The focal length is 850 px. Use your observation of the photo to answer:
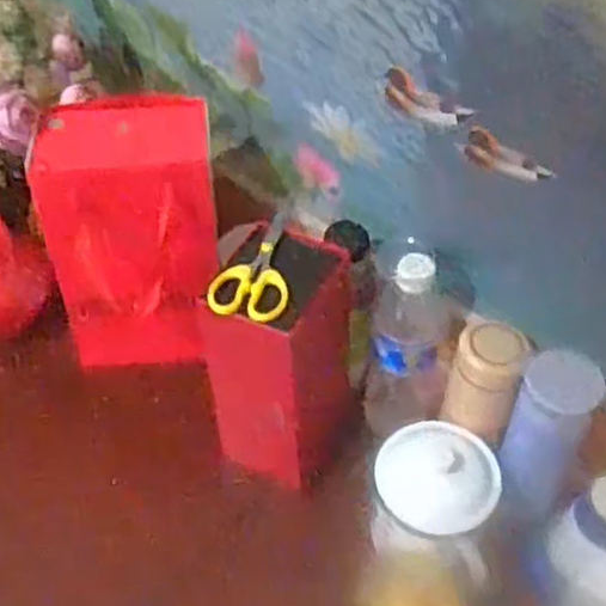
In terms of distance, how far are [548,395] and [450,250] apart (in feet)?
0.49

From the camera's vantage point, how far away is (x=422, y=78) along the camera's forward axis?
592mm

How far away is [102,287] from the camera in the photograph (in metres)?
0.82

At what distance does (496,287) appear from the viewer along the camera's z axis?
713mm

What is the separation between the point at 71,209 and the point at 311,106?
22.4 centimetres

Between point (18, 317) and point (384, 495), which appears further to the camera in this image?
point (18, 317)

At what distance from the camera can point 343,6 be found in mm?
604

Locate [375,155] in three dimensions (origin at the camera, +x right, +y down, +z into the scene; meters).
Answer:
(0.060, -0.121, 0.702)

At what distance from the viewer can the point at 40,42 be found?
822mm

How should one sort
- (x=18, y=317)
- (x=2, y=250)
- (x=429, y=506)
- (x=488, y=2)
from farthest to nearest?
(x=18, y=317)
(x=2, y=250)
(x=429, y=506)
(x=488, y=2)

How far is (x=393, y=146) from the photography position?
0.68m

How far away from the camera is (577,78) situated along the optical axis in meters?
0.51

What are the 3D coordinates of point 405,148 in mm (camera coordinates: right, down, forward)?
(81, -121, 668)

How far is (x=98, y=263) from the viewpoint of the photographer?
796 millimetres

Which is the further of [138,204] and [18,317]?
[18,317]

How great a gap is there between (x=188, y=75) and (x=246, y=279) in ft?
0.92

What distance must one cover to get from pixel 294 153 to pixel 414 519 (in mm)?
348

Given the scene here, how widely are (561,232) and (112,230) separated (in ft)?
1.26

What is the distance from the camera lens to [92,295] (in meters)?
0.83

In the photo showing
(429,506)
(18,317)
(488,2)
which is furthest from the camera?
(18,317)

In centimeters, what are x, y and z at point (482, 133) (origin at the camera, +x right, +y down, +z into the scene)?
(12.6, -11.9, 59.5)

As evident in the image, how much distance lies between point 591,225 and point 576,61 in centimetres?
13.9

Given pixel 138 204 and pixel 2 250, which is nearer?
pixel 138 204
